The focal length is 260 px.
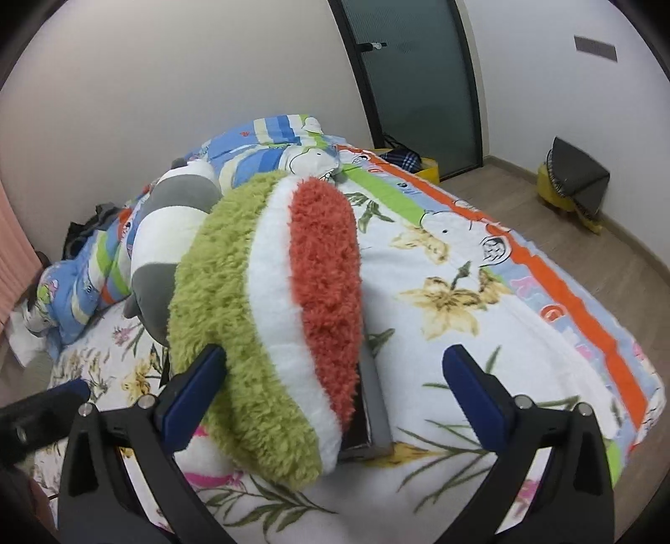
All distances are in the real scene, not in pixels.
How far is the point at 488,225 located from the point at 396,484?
413mm

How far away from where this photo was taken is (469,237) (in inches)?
14.74

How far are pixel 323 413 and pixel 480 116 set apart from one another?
1.97m

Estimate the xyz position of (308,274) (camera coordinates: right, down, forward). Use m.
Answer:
(-0.013, 0.001, 0.121)

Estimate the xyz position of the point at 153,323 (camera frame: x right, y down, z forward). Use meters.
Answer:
(-0.156, 0.044, 0.175)

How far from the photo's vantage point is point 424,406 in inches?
8.55

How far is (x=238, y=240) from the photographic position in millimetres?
124

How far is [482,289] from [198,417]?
1.038ft

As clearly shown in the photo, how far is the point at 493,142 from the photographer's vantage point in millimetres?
1435

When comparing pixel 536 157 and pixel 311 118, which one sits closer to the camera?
pixel 311 118

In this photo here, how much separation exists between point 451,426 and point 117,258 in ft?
2.81

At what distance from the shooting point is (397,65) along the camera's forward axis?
3.365ft

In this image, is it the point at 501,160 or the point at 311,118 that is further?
the point at 501,160

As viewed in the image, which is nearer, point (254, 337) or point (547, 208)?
point (254, 337)

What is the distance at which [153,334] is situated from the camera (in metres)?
0.18

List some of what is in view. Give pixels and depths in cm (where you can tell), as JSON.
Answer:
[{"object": "panda", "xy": [168, 234], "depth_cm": 18.9}, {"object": "watermelon plush", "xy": [272, 314], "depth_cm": 10.6}, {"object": "dark door", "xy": [415, 84], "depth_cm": 111.9}, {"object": "low grey box", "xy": [375, 410]}]

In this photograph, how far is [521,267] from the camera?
0.30 metres

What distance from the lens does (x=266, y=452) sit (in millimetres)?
93
